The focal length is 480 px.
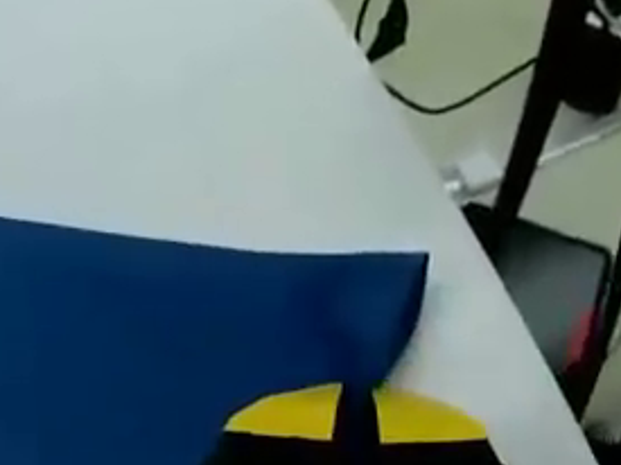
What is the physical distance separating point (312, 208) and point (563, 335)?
0.762 m

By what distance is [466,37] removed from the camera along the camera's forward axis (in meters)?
1.392

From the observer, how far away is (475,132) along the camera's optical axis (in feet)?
3.848

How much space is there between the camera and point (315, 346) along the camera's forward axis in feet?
0.450

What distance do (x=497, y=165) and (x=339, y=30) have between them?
3.193ft

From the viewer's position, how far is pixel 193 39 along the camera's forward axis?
24.2 centimetres

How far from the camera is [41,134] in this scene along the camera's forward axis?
0.218 m

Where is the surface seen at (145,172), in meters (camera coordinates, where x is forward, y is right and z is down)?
(0.194, -0.070, -0.024)

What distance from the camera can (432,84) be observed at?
1.301m

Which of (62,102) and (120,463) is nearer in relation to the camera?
(120,463)

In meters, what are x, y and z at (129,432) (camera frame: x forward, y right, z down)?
(0.132, -0.056, 0.063)

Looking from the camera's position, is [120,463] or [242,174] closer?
[120,463]

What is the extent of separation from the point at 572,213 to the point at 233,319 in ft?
3.341

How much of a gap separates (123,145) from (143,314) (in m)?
0.089

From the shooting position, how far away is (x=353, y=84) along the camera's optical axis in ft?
0.674

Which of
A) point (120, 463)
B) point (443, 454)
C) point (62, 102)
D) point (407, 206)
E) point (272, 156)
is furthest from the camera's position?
point (62, 102)

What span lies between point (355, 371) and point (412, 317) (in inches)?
0.97

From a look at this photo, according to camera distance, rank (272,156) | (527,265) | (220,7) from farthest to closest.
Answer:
(527,265), (220,7), (272,156)

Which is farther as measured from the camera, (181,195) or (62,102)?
(62,102)

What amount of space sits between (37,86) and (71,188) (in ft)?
0.323

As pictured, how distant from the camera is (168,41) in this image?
245 mm

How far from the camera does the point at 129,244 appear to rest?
17.2cm

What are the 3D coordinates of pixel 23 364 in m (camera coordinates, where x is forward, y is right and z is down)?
(0.149, -0.105, 0.052)
